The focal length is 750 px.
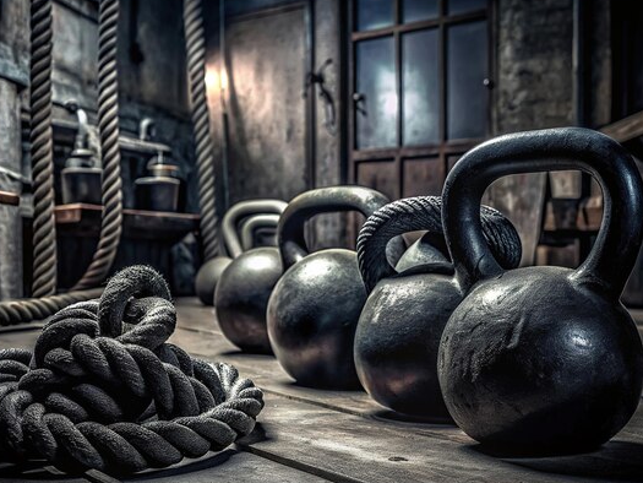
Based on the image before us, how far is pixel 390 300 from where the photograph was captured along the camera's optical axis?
187 centimetres

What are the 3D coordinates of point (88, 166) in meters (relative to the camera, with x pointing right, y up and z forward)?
(-1.76, 0.57, 5.68)

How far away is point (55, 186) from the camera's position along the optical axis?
5.94m

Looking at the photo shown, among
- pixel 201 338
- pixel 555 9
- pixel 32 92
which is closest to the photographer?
pixel 201 338

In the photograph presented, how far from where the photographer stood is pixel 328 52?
7740 mm

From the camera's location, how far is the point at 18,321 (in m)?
4.02

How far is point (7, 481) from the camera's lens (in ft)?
4.37

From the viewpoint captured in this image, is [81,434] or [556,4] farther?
[556,4]

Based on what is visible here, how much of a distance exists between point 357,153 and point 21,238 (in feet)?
11.7

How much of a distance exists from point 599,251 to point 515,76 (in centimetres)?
565

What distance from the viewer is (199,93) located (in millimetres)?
6068

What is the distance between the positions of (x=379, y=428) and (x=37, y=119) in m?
3.44

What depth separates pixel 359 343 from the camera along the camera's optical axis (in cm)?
191

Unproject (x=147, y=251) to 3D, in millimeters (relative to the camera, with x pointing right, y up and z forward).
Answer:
(-1638, -98, 7074)

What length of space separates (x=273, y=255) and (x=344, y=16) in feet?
17.0

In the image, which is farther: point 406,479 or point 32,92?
point 32,92

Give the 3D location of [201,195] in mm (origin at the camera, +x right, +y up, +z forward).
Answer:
(-984, 376, 6168)

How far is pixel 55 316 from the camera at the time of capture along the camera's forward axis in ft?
5.12

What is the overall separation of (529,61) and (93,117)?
3.84 meters

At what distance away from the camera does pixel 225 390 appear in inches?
69.4

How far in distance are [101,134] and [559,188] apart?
3915 mm

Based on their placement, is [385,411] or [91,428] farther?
[385,411]

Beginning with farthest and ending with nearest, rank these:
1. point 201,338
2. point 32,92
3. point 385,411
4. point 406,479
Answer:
point 32,92 → point 201,338 → point 385,411 → point 406,479
